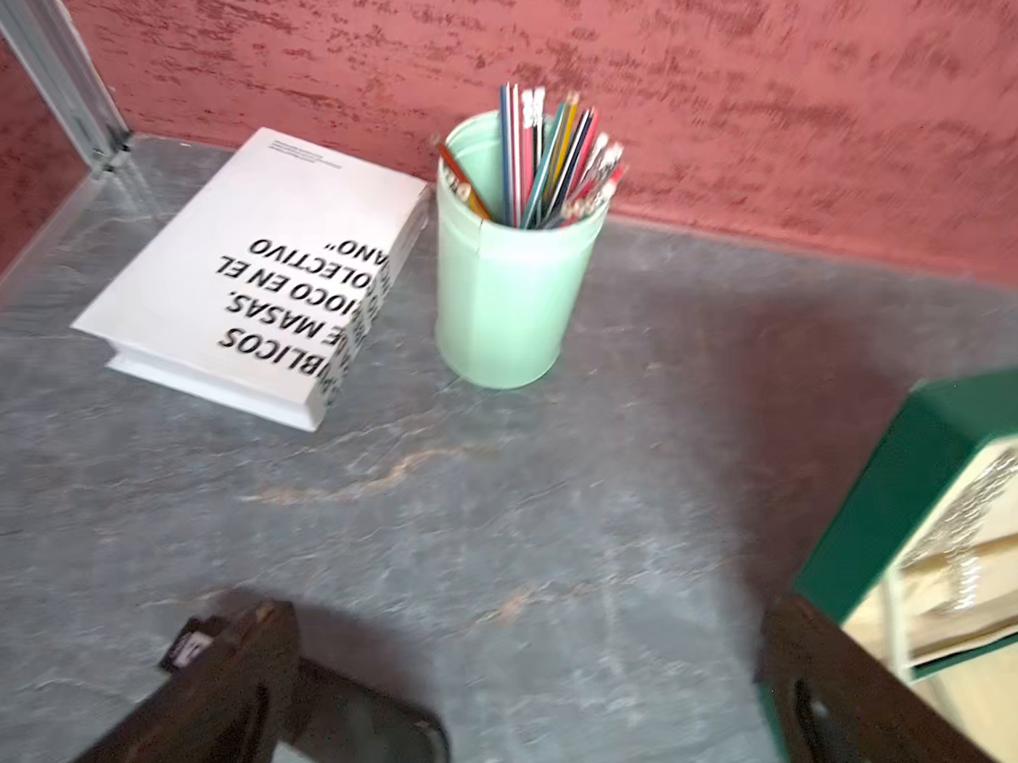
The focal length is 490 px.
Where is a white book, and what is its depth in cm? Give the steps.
Pixel: (260, 272)
Opposite edges: (186, 392), (316, 145)
Size in pixels = √((316 - 186)² + (392 - 145)²) = 279 px
Real size ≈ 22.0 cm
Depth = focal length · real size / size in pixels = 490 · 22.0 / 279 = 38.6 cm
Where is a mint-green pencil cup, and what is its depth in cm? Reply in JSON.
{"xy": [509, 286], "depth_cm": 29.1}
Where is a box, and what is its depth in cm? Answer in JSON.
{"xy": [892, 483], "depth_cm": 19.1}
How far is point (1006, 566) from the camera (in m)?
0.251
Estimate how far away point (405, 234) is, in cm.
41.5
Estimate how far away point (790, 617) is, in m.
0.087
